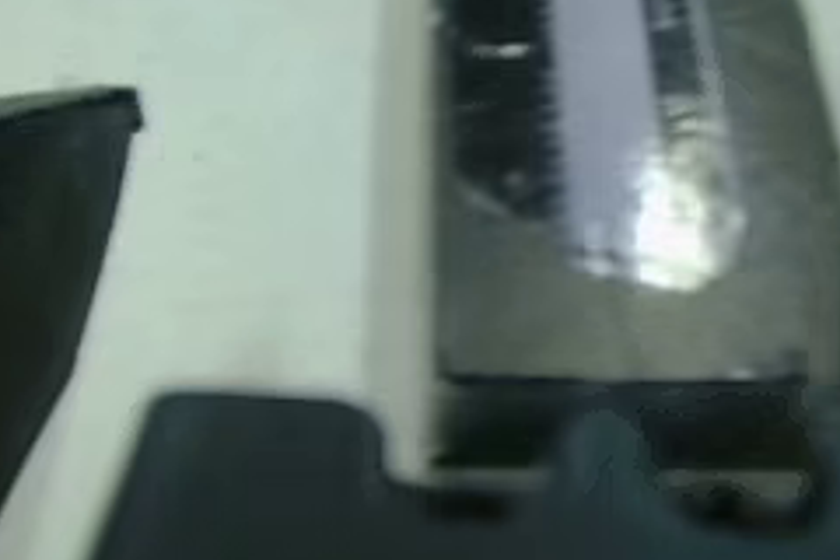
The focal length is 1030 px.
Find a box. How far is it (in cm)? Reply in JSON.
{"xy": [649, 253], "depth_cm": 12.5}
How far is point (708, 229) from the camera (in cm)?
12.8
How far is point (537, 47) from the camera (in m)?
0.140
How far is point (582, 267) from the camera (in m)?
0.123
